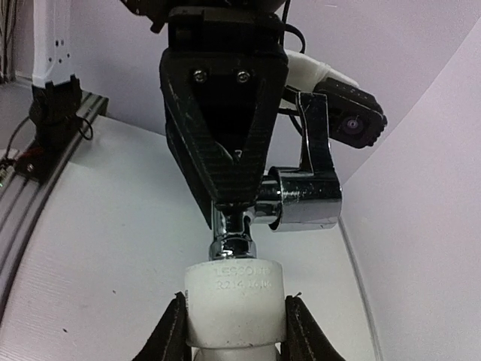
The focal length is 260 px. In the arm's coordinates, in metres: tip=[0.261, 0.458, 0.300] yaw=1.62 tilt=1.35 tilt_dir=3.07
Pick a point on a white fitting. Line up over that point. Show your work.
White fitting: pixel (236, 306)
Going straight down, the gripper lands at: (240, 310)
Offset right in the image ≈ -0.012 m
Offset up in the image ≈ -0.006 m
Image right, in the arm's axes = (cos(yaw), sin(yaw)) = (cos(1.62), sin(1.62)) = (-0.049, 0.999)
Image up, in the arm's axes = (-sin(yaw), cos(yaw)) = (-0.999, -0.049)
Move = offset right × image right + offset up × image up = -0.012 × (-0.049, 0.999) + (-0.006) × (-0.999, -0.049) = (0.007, -0.012) m
Goal = tip + move = (0.261, 0.458) + (0.007, -0.012) = (0.268, 0.446) m
Length of the move = √(0.007² + (-0.012)²) = 0.014 m
Lined up to begin with (within 0.02 m)? 0.014 < 0.02, so yes
